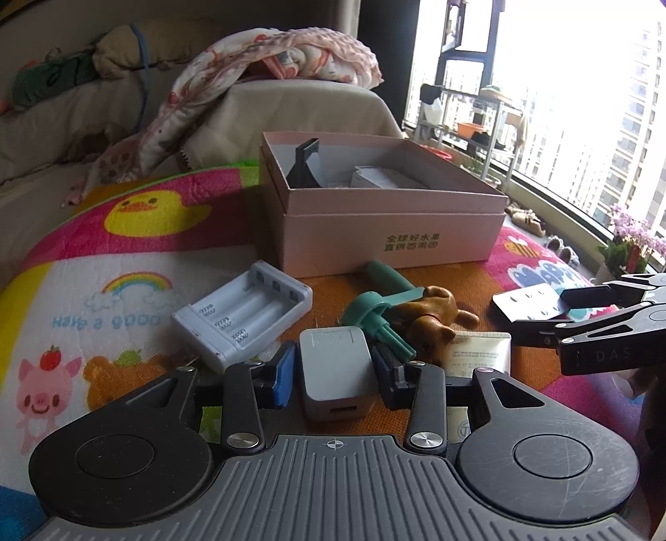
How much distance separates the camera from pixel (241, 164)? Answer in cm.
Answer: Around 43.1 cm.
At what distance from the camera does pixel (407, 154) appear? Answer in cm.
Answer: I'd estimate 38.9 cm.
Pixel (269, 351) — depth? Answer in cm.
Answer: The depth is 16.8 cm.
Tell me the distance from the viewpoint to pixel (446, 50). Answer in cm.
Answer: It's 231.4 cm away.
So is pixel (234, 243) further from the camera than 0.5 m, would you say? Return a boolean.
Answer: false
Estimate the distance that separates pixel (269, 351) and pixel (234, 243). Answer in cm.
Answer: The distance is about 12.2 cm.
